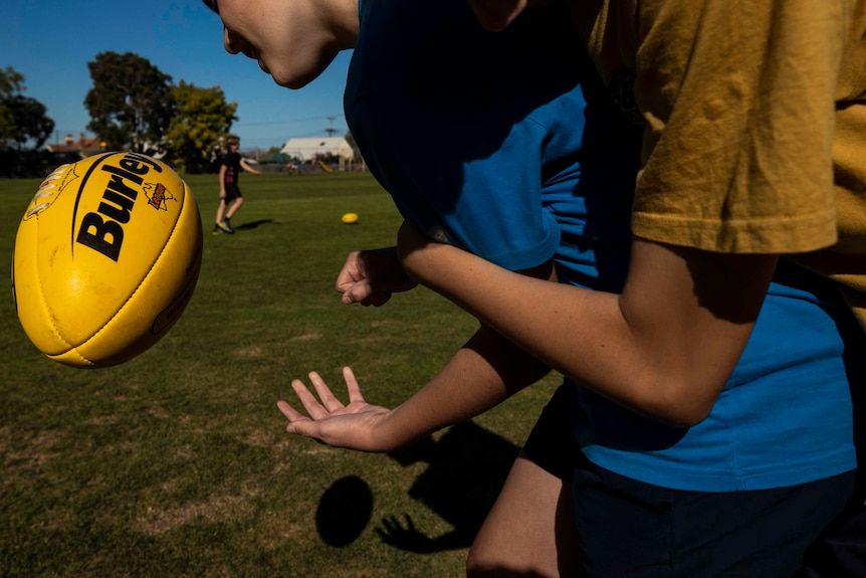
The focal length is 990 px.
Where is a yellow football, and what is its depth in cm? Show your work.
Position in the image: (106, 258)
Opposite edges: (58, 361), (151, 158)
Span in pixels = √((151 − 58)² + (361 − 158)²) = 223 px
Physical span ≈ 23.0 cm
Distance = focal length × physical span / span in pixels = 990 × 23.0 / 223 = 102.1 cm
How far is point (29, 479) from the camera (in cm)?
137.6
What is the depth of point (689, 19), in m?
0.534
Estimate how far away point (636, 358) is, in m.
0.590
